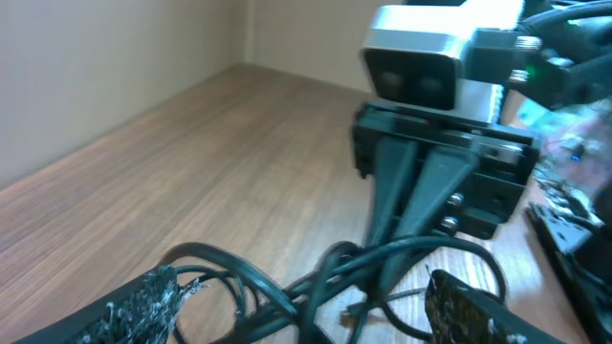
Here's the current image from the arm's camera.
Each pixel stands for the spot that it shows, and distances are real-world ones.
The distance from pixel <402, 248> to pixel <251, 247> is 278 mm.
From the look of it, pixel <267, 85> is 837 mm from the camera.
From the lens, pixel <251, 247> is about 384 mm away.
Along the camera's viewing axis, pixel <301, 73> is 940 mm out.
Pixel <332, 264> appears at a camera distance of 118 mm.
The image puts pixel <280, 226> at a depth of 420 mm.
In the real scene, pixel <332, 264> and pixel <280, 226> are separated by 308 mm, point to point.
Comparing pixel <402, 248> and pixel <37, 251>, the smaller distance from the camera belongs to pixel <402, 248>.
